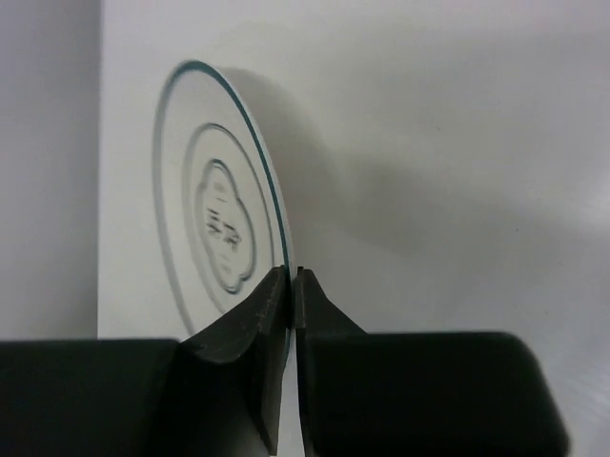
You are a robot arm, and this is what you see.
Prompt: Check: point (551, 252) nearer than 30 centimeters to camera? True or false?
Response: true

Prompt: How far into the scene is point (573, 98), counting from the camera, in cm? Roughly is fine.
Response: ~14 centimeters

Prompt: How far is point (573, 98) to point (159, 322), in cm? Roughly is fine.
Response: ~32 centimeters

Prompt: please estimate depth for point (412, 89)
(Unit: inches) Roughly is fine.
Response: ~7 inches

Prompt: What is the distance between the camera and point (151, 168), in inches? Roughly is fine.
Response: ~12 inches

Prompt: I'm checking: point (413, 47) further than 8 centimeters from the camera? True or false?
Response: true

